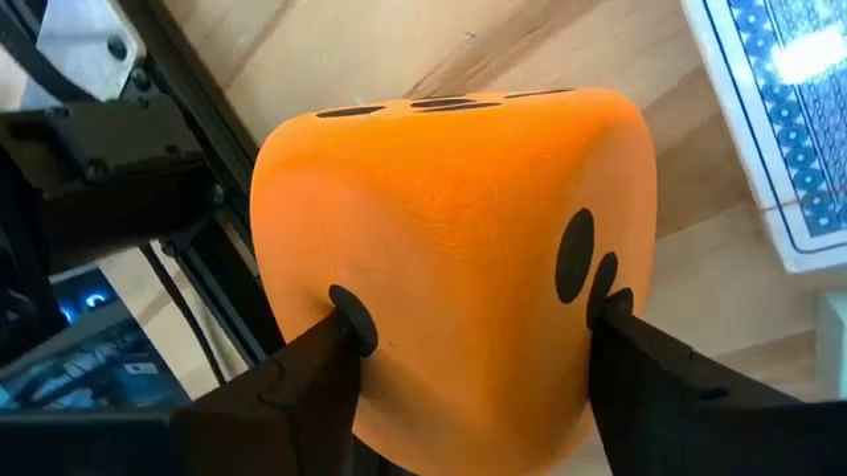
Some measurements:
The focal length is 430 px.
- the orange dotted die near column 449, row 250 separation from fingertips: 46 millimeters
